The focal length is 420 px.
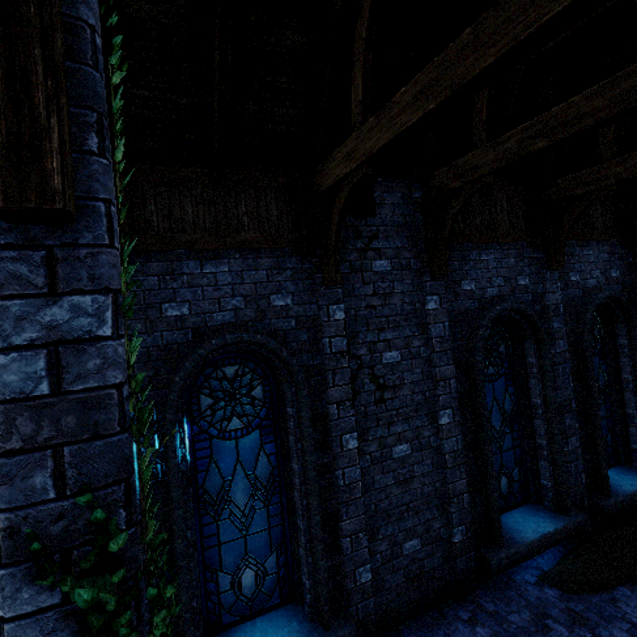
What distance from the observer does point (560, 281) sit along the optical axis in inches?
333

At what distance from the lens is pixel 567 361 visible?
8338 millimetres

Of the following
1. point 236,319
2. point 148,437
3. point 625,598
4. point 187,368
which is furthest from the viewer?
point 625,598

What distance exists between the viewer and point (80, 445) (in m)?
1.76

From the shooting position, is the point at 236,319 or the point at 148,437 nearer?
the point at 148,437

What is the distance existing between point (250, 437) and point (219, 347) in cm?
160

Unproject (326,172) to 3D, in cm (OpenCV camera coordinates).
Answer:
(12, -205, 571)

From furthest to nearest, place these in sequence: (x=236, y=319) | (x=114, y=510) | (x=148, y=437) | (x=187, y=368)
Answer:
(x=236, y=319) > (x=187, y=368) > (x=114, y=510) > (x=148, y=437)

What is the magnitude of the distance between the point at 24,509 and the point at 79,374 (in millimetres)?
515

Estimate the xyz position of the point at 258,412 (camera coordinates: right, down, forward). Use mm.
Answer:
(-868, 1373, 6348)

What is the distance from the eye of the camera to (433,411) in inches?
279

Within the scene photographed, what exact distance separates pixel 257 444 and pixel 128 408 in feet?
15.2

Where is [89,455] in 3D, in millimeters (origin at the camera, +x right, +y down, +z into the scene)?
(-912, 545, 1775)

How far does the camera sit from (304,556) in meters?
6.10

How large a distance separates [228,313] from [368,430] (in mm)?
2819

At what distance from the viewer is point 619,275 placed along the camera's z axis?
9258 millimetres

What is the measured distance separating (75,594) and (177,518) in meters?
3.90

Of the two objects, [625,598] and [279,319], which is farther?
[625,598]

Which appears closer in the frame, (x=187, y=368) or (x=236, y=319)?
(x=187, y=368)

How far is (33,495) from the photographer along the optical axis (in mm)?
1703

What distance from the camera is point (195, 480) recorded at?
599 centimetres

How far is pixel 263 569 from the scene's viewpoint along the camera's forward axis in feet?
20.7

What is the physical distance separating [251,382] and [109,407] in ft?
14.9
